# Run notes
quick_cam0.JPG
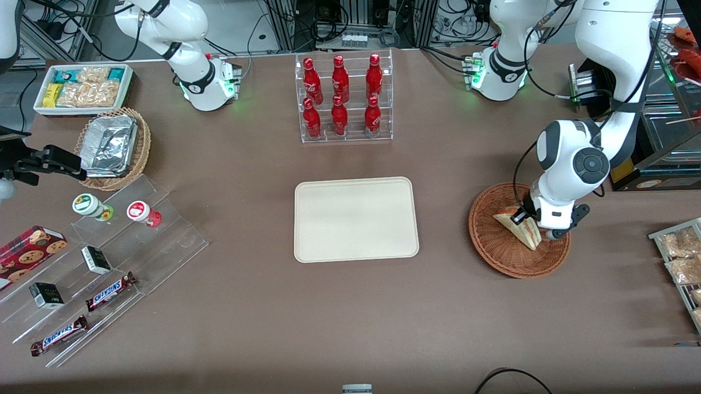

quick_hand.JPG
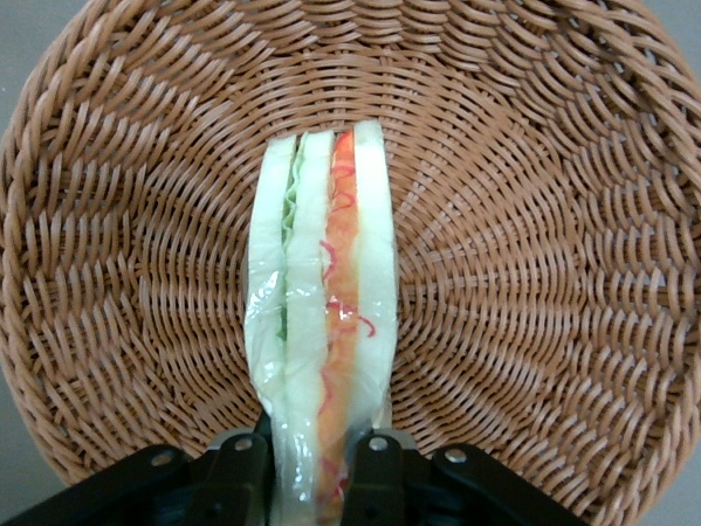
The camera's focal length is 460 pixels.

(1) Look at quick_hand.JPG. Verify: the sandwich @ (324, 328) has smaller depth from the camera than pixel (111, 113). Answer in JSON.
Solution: {"answer": true}
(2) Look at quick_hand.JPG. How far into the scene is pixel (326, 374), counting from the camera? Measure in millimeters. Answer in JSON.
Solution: {"answer_mm": 122}
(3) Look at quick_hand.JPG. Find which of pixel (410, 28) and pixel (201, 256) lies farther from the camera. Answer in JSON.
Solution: {"answer": "pixel (201, 256)"}
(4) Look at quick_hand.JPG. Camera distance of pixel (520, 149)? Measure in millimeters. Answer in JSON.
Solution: {"answer_mm": 201}
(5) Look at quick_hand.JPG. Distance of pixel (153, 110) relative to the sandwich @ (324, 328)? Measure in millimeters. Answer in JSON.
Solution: {"answer_mm": 131}
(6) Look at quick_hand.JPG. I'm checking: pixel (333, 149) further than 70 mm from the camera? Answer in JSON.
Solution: {"answer": true}
